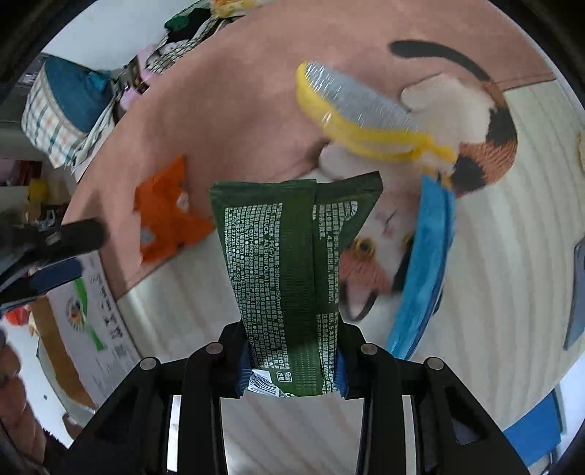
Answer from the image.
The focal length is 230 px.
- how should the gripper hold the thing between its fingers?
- pinch it gently but firmly so the wrapper doesn't get crushed or slip out.
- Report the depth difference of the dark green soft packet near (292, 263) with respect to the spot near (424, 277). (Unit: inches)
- Around -3.3 inches, I think.
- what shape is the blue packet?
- it's a long, narrow strip shape.
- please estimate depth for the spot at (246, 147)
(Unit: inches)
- Roughly 7.5 inches.
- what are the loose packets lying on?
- a soft-looking brown and cream surface with dark patches
